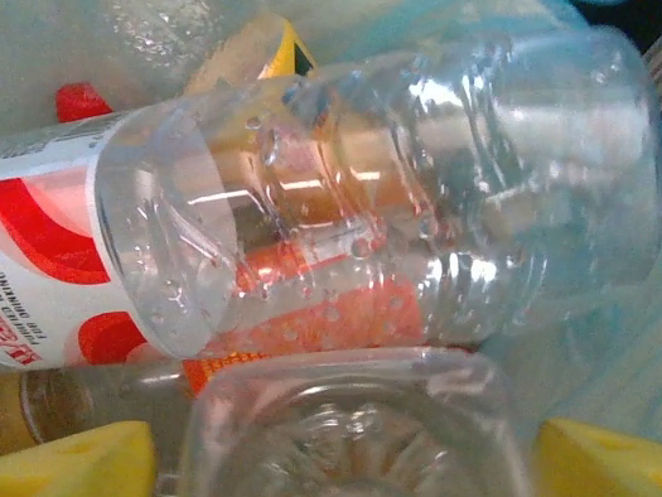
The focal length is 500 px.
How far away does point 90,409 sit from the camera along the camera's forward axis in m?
0.170

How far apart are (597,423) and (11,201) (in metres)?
0.157

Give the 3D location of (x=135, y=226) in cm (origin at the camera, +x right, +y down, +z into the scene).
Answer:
(-4.5, -0.5, 11.3)

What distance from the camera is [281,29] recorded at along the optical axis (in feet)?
0.551

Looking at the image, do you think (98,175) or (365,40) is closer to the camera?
(98,175)

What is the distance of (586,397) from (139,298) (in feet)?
0.403

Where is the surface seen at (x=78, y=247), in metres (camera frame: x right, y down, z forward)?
(-0.057, 0.000, 0.111)

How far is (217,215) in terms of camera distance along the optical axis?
117mm

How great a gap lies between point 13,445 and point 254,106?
13.8 centimetres

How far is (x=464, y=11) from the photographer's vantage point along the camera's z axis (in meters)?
0.186

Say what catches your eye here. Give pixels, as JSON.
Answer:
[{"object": "ribbed clear bottle", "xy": [346, 459]}]

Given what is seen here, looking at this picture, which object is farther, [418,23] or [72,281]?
[418,23]

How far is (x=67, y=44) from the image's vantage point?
0.216 metres

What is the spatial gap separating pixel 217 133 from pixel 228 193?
16mm

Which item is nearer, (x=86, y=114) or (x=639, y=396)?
(x=639, y=396)

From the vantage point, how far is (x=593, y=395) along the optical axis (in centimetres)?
13.5

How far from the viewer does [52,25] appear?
205mm

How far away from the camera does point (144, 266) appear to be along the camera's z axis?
0.114 metres
